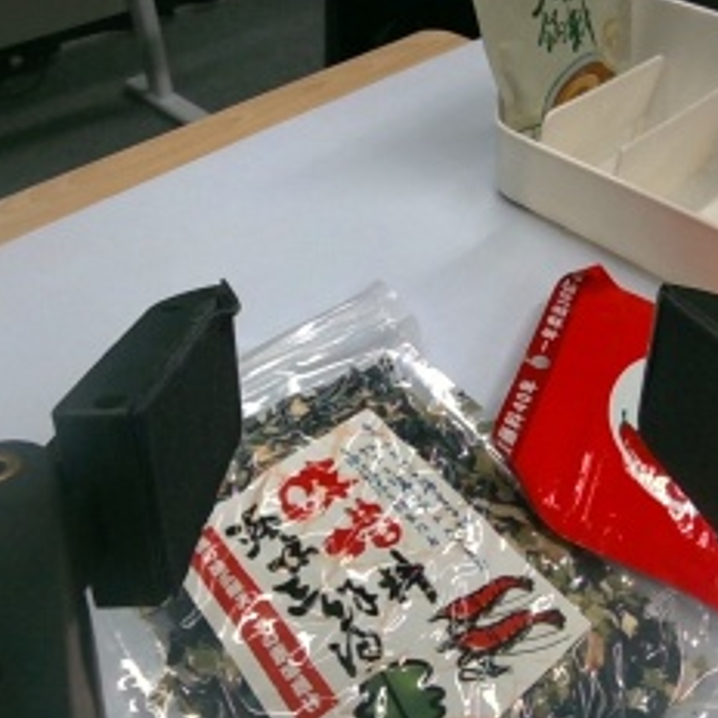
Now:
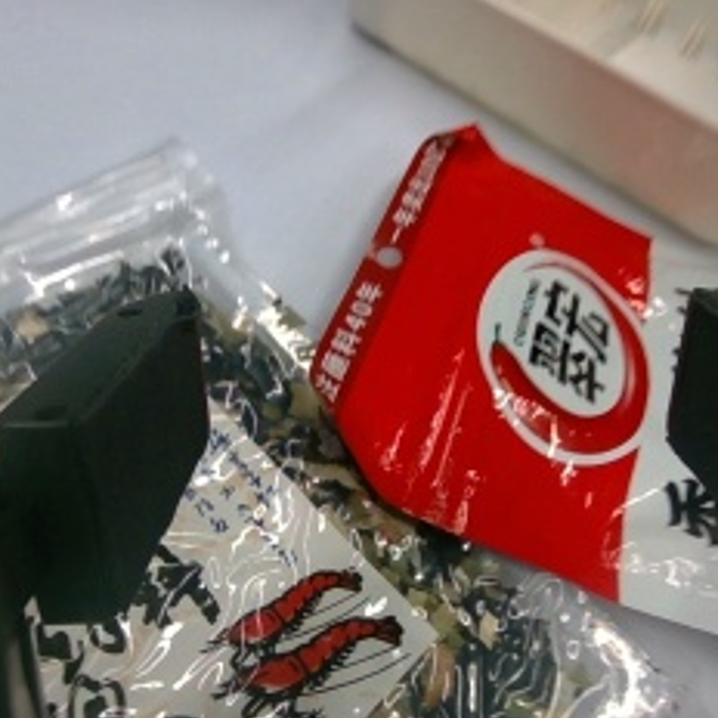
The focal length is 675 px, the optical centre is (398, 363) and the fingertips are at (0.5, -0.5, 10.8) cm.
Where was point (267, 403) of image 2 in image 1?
[459, 462]
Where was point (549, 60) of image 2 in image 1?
[650, 213]
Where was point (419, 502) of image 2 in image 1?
[573, 532]
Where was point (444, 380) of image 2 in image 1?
[586, 447]
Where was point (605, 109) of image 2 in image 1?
[701, 250]
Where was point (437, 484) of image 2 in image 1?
[585, 519]
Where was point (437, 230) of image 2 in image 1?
[575, 342]
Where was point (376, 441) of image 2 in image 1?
[539, 487]
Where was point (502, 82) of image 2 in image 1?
[617, 232]
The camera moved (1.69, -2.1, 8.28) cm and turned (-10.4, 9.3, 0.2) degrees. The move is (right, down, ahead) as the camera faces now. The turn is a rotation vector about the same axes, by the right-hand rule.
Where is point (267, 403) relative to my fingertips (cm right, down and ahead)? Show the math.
In image 1: (459, 462)
Lens distortion: small
With the camera's turn undone = (459, 462) rotated by (10.4, -9.3, -0.2) degrees = (349, 338)
Disparity in x = 349 - 267 = 82 px
Pixels from centre = 349 - 398 = -49 px
Depth = (focal length * move right - pixels from centre * move ahead) / disparity = (675 * 1.69 - (-49) * 8.28) / 82 = (1140.75 - (-405.72)) / 82 = 1546.47 / 82 = 18.9 cm
Right of the camera = (x - centre x) * depth / focal length = (267 - 398) * 18.9 / 675 = -3.7 cm
Down from the camera = (y - centre y) * depth / focal length = (403 - 363) * 18.9 / 675 = 1.1 cm
From the fingertips = (right, down, depth) - fingertips = (-3.7, 1.1, 18.9) - (0.5, -0.5, 10.8) = (-4.2, 1.6, 8.1) cm
Between the fingers? no
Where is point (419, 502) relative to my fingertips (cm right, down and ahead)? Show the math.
In image 1: (573, 532)
Lens distortion: small
With the camera's turn undone = (573, 532) rotated by (10.4, -9.3, -0.2) degrees = (457, 403)
Disparity in y = 403 - 502 = -99 px
Pixels from centre = 403 - 363 = 40 px
Depth = (focal length * move down - pixels from centre * move ahead) / disparity = (675 * (-2.1) - 40 * 8.28) / (-99) = (-1417.5 - 331.2) / (-99) = -1748.7 / (-99) = 17.7 cm
Right of the camera = (x - centre x) * depth / focal length = (419 - 398) * 17.7 / 675 = 0.6 cm
Down from the camera = (y - centre y) * depth / focal length = (502 - 363) * 17.7 / 675 = 3.6 cm
From the fingertips = (right, down, depth) - fingertips = (0.6, 3.6, 17.7) - (0.5, -0.5, 10.8) = (0.1, 4.1, 6.9) cm
Between the fingers? no
